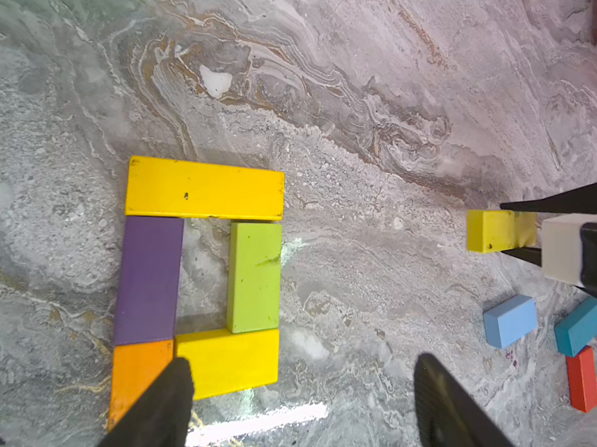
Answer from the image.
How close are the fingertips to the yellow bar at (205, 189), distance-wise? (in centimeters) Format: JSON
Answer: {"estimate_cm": 12.5}
